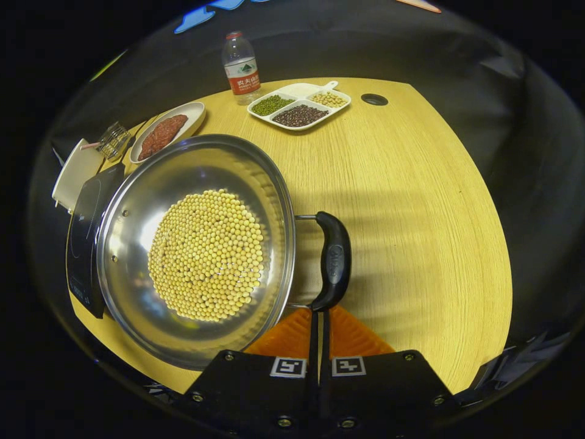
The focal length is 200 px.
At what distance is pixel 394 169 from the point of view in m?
0.224

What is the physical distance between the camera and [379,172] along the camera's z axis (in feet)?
0.737

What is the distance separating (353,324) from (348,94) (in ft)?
1.422

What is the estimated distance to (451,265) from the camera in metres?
0.160

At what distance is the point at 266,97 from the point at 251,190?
26.9 cm

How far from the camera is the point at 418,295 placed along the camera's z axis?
0.157 meters

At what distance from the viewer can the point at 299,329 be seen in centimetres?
9.9

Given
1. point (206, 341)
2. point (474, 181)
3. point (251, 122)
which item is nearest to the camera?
point (206, 341)

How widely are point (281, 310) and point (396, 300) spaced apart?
0.396 feet

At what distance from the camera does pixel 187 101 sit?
413 mm

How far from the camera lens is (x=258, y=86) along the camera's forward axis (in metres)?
0.310

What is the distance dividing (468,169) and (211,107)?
0.551m

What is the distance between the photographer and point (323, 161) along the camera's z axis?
24.5 cm

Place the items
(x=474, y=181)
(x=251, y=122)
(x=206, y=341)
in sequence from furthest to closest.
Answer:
(x=251, y=122), (x=474, y=181), (x=206, y=341)

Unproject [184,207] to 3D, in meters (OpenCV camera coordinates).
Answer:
(-0.147, -0.020, 0.236)

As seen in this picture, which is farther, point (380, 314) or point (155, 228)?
point (155, 228)

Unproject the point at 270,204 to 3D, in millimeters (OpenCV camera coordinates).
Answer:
(-21, -16, 184)

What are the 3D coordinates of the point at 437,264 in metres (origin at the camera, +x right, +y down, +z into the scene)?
(0.158, 0.057, 0.165)

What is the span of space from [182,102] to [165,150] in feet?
1.312

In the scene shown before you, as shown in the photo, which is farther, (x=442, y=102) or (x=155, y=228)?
(x=442, y=102)

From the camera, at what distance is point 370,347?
0.074 metres

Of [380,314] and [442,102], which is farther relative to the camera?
[442,102]

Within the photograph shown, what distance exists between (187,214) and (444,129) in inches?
18.00
